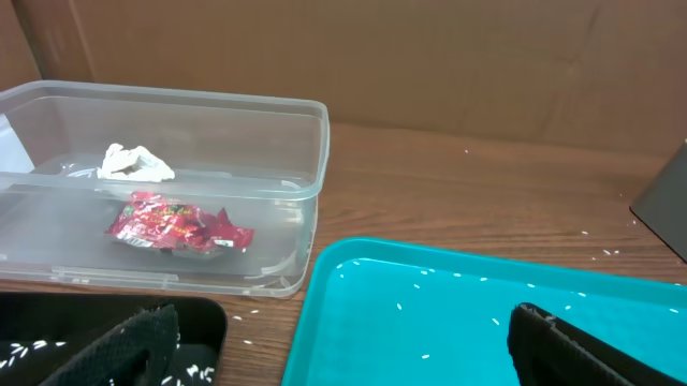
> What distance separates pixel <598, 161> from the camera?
57.7 cm
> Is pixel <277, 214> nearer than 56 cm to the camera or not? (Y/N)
Y
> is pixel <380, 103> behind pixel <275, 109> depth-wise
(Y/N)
Y
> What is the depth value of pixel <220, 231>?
25.9 cm
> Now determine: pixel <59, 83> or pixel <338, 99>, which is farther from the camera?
Pixel <338, 99>
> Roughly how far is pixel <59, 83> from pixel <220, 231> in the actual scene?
27.9 cm
